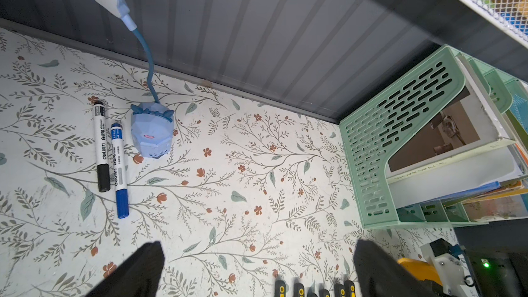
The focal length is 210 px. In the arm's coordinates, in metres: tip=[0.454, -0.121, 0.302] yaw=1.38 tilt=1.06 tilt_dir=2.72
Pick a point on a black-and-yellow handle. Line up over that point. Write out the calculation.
Black-and-yellow handle: pixel (280, 284)
Where the gripper would land: (184, 264)
Gap right in the picture ≈ 0.154 m
Gap up in the picture ≈ -0.025 m
Picture right, in the arm's axes = (cos(yaw), sin(yaw)) = (cos(1.38), sin(1.38)) = (0.190, 0.982)
Picture up, in the arm's axes = (-sin(yaw), cos(yaw)) = (-0.982, 0.190)
Move = gap right · picture right + gap up · picture up = 0.154 · (0.190, 0.982) + (-0.025) · (-0.982, 0.190) = (0.054, 0.146) m
Target = tip + move = (0.454, -0.121) + (0.054, 0.146) = (0.508, 0.025) m
Distance to move = √(0.054² + 0.146²) = 0.156 m
Lined up before the move (within 0.02 m)? 0.156 ≥ 0.02, so no
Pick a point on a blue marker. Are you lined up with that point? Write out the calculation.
Blue marker: pixel (117, 129)
Where the gripper would land: (184, 264)
Gap right in the picture ≈ -0.139 m
Gap up in the picture ≈ 0.176 m
Picture right, in the arm's axes = (cos(yaw), sin(yaw)) = (cos(1.38), sin(1.38)) = (0.190, 0.982)
Picture up, in the arm's axes = (-sin(yaw), cos(yaw)) = (-0.982, 0.190)
Move = gap right · picture right + gap up · picture up = -0.139 · (0.190, 0.982) + 0.176 · (-0.982, 0.190) = (-0.199, -0.103) m
Target = tip + move = (0.454, -0.121) + (-0.199, -0.103) = (0.255, -0.224) m
Distance to move = √((-0.199)² + (-0.103)²) = 0.224 m
Lined up (within 0.02 m)? 0.224 ≥ 0.02, so no
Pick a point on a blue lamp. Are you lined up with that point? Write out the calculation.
Blue lamp: pixel (152, 127)
Where the gripper would land: (184, 264)
Gap right in the picture ≈ -0.079 m
Gap up in the picture ≈ 0.153 m
Picture right, in the arm's axes = (cos(yaw), sin(yaw)) = (cos(1.38), sin(1.38)) = (0.190, 0.982)
Picture up, in the arm's axes = (-sin(yaw), cos(yaw)) = (-0.982, 0.190)
Move = gap right · picture right + gap up · picture up = -0.079 · (0.190, 0.982) + 0.153 · (-0.982, 0.190) = (-0.165, -0.049) m
Target = tip + move = (0.454, -0.121) + (-0.165, -0.049) = (0.289, -0.170) m
Distance to move = √((-0.165)² + (-0.049)²) = 0.172 m
Lined up (within 0.02 m)? 0.172 ≥ 0.02, so no
